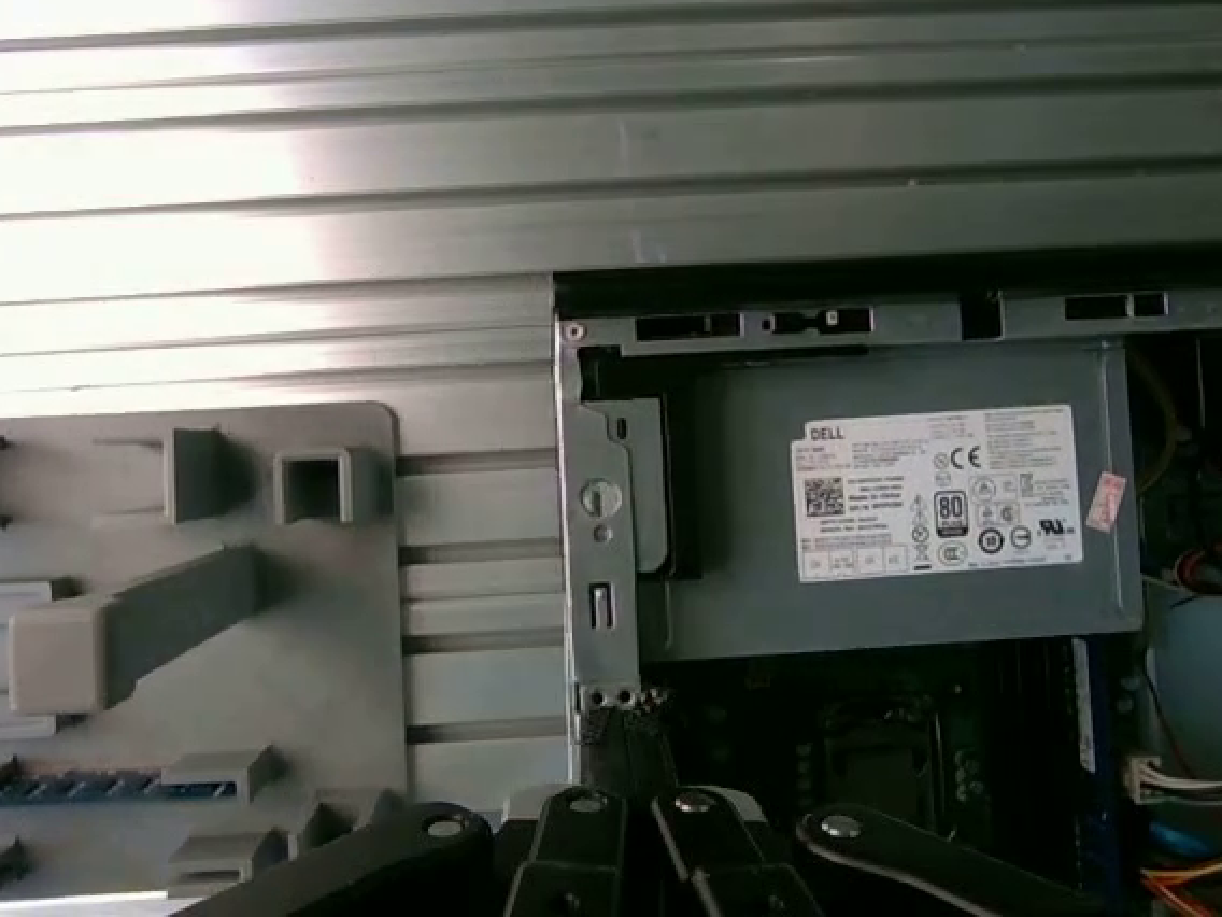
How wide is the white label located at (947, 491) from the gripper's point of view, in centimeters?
4.2 cm
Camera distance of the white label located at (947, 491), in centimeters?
22.6 cm
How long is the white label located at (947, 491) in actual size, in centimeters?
7.7 cm
